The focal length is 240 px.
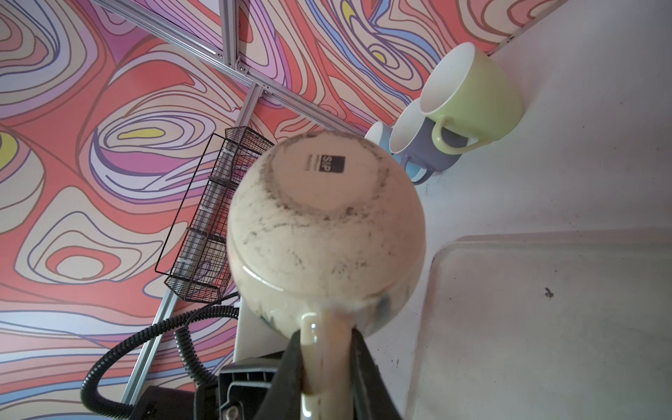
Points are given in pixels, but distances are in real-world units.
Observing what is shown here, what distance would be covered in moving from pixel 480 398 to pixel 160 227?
0.680 m

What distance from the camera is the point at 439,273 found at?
0.321 metres

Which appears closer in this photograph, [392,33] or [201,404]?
[201,404]

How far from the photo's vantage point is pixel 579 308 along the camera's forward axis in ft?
0.610

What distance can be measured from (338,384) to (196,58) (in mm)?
811

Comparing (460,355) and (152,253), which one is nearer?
(460,355)

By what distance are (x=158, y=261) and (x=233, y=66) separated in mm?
514

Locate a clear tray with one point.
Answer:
(545, 309)

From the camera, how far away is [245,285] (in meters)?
0.091

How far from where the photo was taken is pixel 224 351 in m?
0.609

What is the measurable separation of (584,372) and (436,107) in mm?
274

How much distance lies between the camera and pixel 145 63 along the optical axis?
61.0cm

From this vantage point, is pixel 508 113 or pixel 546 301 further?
pixel 508 113

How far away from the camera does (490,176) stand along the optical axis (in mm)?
302

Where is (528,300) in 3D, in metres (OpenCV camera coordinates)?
(0.192, 0.080, 0.218)

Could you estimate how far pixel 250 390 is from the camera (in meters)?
0.135

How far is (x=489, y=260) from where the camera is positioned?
264mm

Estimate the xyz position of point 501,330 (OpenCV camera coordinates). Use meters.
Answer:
(0.175, 0.111, 0.229)
